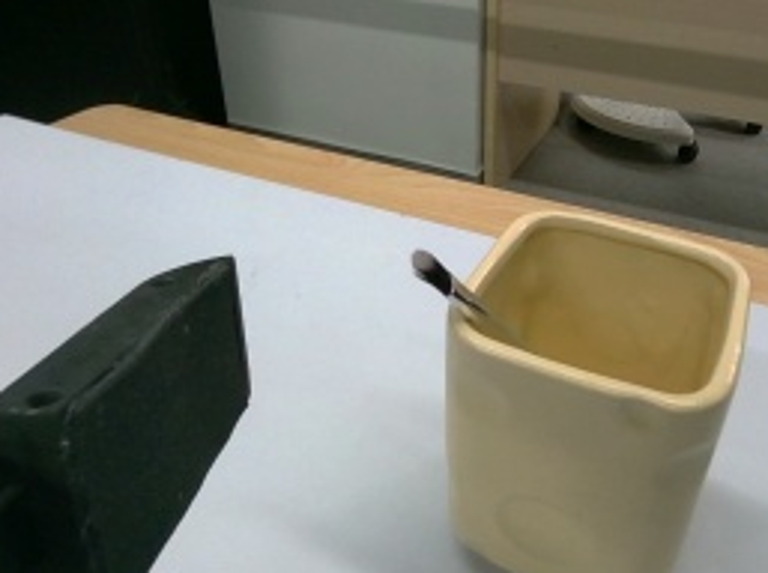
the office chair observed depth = 72.4 in
